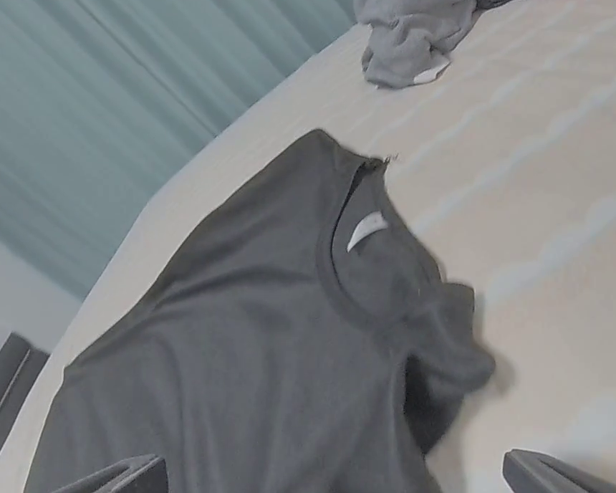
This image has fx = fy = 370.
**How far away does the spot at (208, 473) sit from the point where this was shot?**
189 millimetres

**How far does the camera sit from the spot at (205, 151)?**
1266 millimetres

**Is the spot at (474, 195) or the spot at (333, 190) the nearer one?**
The spot at (474, 195)

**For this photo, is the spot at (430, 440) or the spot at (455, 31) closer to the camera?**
The spot at (430, 440)

